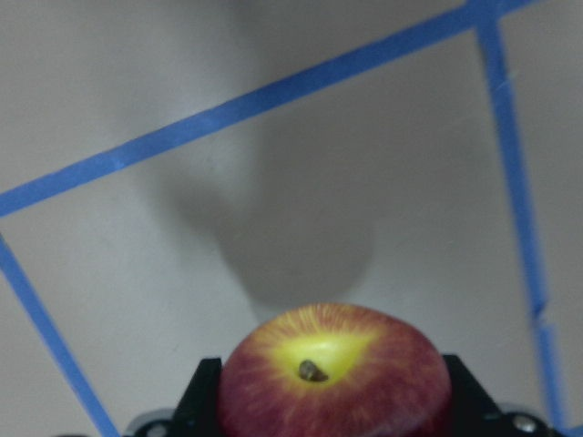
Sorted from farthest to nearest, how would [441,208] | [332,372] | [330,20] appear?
[441,208]
[330,20]
[332,372]

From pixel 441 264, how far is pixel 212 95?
146 mm

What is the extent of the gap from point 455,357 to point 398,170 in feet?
0.315

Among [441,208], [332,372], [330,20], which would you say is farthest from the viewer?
[441,208]

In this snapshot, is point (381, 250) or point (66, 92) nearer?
point (66, 92)

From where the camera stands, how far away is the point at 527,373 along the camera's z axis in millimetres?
251

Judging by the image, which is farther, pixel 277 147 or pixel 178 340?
pixel 178 340

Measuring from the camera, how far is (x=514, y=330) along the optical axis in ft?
0.792

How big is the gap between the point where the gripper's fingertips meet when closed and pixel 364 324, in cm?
2.9

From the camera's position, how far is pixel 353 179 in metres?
0.211

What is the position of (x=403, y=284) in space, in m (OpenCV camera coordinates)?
(0.059, 0.035, 0.230)

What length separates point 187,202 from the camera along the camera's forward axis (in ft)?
0.693

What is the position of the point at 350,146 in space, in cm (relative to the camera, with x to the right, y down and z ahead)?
(2.7, -3.6, 20.5)

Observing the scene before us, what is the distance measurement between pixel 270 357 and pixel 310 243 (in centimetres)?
9.1

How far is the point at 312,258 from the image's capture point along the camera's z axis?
0.223 meters

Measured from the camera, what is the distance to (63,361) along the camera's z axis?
23.6 cm

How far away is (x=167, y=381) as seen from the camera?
242 mm

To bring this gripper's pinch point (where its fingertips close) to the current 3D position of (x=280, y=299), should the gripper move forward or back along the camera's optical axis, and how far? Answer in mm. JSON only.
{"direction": "forward", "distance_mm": 70}

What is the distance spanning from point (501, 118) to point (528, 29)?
4.0 centimetres

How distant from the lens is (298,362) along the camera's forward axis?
0.448 ft

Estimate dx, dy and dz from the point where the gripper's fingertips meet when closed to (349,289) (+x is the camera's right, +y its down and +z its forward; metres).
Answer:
(0.018, -0.020, 0.070)

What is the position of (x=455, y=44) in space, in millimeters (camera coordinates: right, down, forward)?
(73, -80, 192)

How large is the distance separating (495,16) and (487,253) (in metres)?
0.116

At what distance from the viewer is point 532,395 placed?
256 millimetres

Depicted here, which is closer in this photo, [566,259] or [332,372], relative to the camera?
[332,372]

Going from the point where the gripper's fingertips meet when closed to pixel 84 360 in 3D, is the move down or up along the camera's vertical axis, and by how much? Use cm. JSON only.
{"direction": "down", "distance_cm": 2.2}

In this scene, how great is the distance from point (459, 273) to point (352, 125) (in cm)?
10.0
